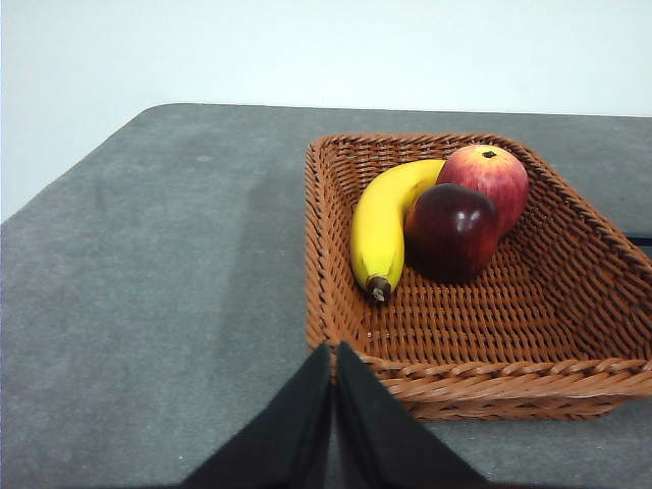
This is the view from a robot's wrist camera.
Camera-to-spot at pixel column 157, row 185 range in mm? Use a full sentence.
The distance from the camera to the spot at pixel column 157, row 185 is 476 millimeters.
Depth reading at the spot at pixel column 613, row 406 in mm? Use a full sentence.
The spot at pixel column 613, row 406 sits 243 millimeters from the camera.
Is the spot at pixel column 202, row 286 more in the foreground than the spot at pixel column 123, row 445?
No.
the spot at pixel column 114, row 43 or the spot at pixel column 380, row 345 nearer to camera
Use a full sentence.
For the spot at pixel column 114, row 43 versus the spot at pixel column 380, row 345, closer to the camera is the spot at pixel column 380, row 345.
